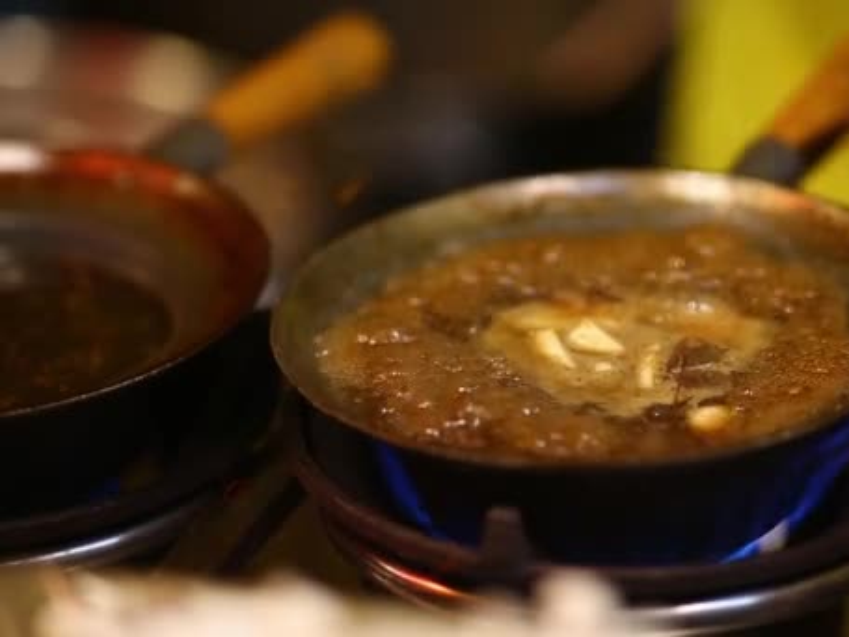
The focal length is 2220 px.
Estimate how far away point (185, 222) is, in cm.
86.5
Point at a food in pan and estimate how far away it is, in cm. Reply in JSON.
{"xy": [598, 347], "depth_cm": 76.7}
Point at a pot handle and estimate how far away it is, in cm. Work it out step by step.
Location: (282, 92)
Edges: (162, 161), (384, 32)
Size in pixels = √((384 - 162)² + (161 - 32)²) = 257 px
True size ≈ 11.0 cm
Distance = focal length · true size / size in pixels = 2220 · 11.0 / 257 = 95.0 cm
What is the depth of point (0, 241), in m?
0.88
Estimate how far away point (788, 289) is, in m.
0.80
